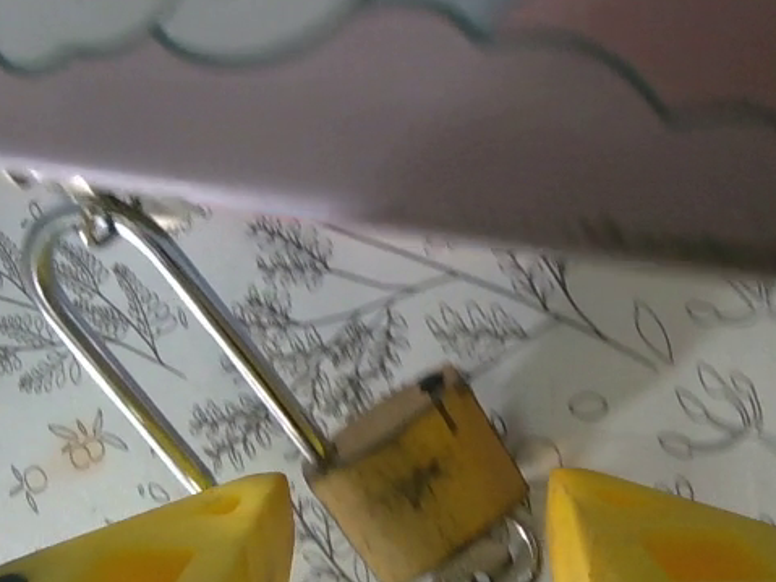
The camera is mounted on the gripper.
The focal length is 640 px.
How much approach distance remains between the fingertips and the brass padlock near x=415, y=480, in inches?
0.3
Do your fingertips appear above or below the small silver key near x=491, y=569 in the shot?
above
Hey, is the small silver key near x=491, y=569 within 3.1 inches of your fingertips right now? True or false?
true
